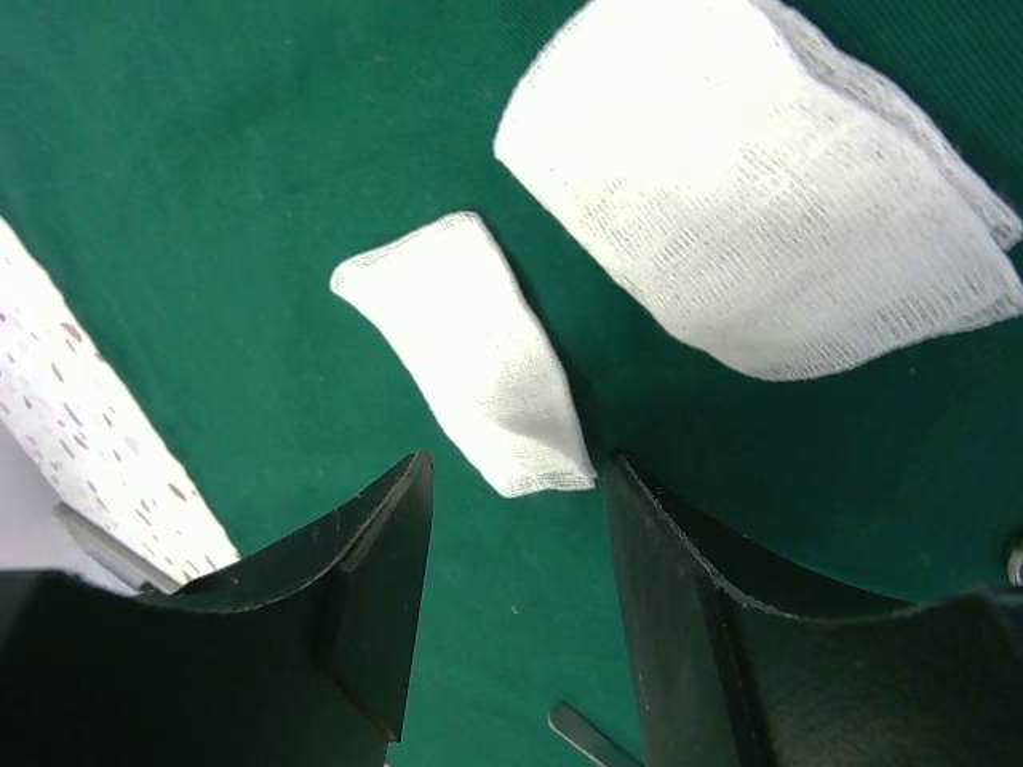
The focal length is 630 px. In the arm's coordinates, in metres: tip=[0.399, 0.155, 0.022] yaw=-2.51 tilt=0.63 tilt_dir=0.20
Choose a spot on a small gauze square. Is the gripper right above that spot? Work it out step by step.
Small gauze square: pixel (473, 352)
Where the gripper would land: (535, 451)
Offset right in the image ≈ -0.017 m
Offset up in the image ≈ 0.024 m
Image right, in the arm's axes = (cos(yaw), sin(yaw)) = (cos(-2.51), sin(-2.51)) = (-0.807, -0.590)
Image up, in the arm's axes = (-sin(yaw), cos(yaw)) = (0.590, -0.807)
Move = offset right × image right + offset up × image up = -0.017 × (-0.807, -0.590) + 0.024 × (0.590, -0.807) = (0.028, -0.009) m
New position = tip + move = (0.399, 0.155) + (0.028, -0.009) = (0.427, 0.146) m
Distance to move = √(0.028² + (-0.009)²) = 0.029 m
Lined up (within 0.02 m)? 0.029 ≥ 0.02, so no
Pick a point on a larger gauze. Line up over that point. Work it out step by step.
Larger gauze: pixel (768, 208)
Where the gripper would land: (535, 451)
Offset right in the image ≈ 0.042 m
Offset up in the image ≈ 0.071 m
Image right, in the arm's axes = (cos(yaw), sin(yaw)) = (cos(-2.51), sin(-2.51)) = (-0.807, -0.590)
Image up, in the arm's axes = (-sin(yaw), cos(yaw)) = (0.590, -0.807)
Move = offset right × image right + offset up × image up = 0.042 × (-0.807, -0.590) + 0.071 × (0.590, -0.807) = (0.008, -0.082) m
New position = tip + move = (0.399, 0.155) + (0.008, -0.082) = (0.407, 0.073) m
Distance to move = √(0.008² + (-0.082)²) = 0.082 m
Lined up to begin with (within 0.02 m)? 0.082 ≥ 0.02, so no
